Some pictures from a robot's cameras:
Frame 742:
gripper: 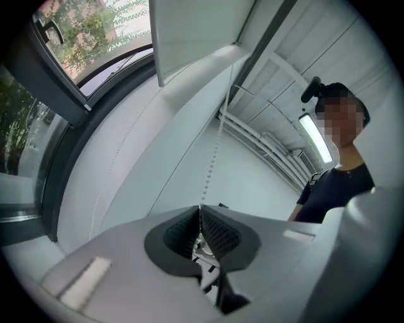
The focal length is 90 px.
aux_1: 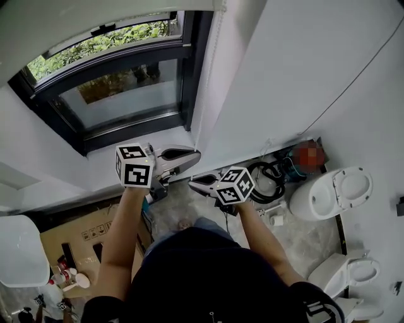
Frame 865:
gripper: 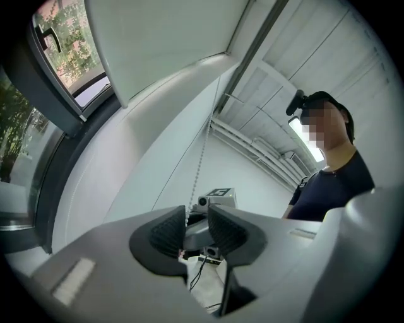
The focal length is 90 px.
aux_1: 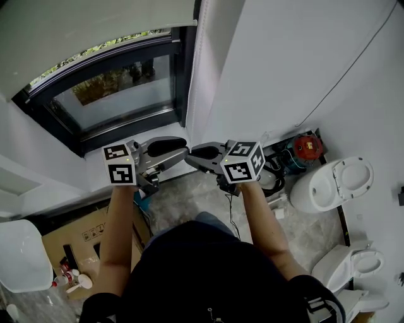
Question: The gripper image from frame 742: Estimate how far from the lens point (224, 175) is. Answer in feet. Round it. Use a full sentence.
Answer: The scene depth at point (224, 175) is 6ft.

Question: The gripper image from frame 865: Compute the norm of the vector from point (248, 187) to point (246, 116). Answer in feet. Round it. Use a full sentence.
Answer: Measured in 3D, the distance from point (248, 187) to point (246, 116) is 5ft.

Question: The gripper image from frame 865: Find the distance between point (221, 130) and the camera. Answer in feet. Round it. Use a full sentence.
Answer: Point (221, 130) is at a depth of 6ft.

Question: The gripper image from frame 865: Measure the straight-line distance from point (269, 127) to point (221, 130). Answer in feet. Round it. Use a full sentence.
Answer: In the real scene, point (269, 127) and point (221, 130) are separated by 3ft, point to point.

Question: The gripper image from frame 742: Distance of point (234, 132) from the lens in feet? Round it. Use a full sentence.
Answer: The scene depth at point (234, 132) is 7ft.

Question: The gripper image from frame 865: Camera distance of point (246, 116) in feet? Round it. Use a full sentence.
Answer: Relative to the camera, point (246, 116) sits at a depth of 6ft.

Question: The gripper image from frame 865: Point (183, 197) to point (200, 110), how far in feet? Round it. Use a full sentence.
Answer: In the real scene, point (183, 197) and point (200, 110) are separated by 5ft, point to point.

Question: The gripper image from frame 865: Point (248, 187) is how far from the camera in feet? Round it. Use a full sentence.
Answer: From where the picture was taken, point (248, 187) is about 7ft away.

